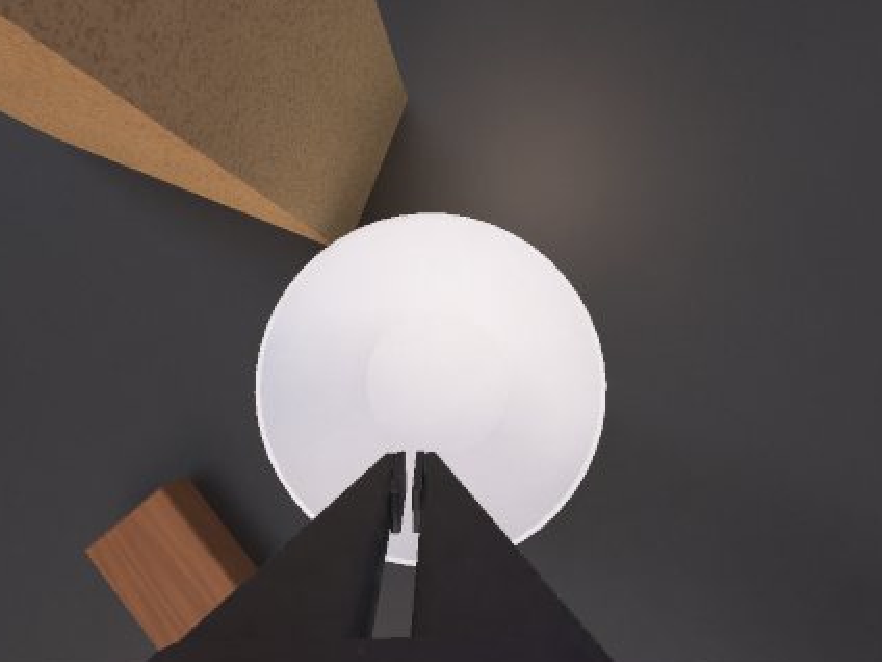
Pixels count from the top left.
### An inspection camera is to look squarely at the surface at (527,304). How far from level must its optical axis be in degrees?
38

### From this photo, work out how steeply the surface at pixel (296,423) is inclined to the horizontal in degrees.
57

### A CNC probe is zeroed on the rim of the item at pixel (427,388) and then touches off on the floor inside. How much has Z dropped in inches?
1.6

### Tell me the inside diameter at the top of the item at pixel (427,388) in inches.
4.6

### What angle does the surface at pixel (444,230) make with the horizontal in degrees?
65

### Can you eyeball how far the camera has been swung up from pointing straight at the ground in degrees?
5

